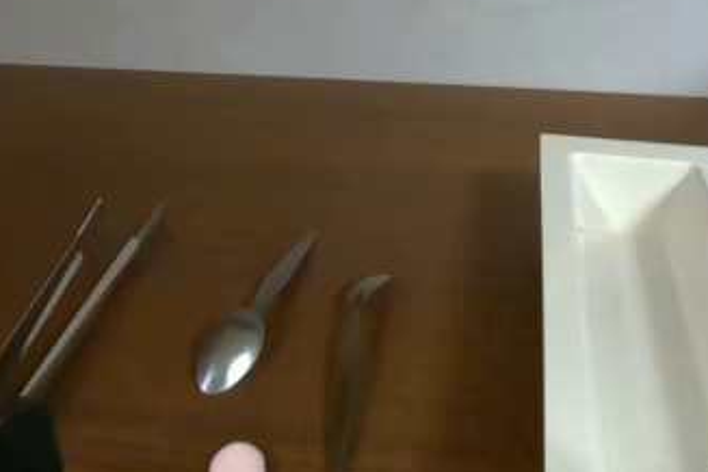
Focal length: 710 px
Q: How far from the tips of my gripper is the spoon at <232, 347>?
A: 25.6cm
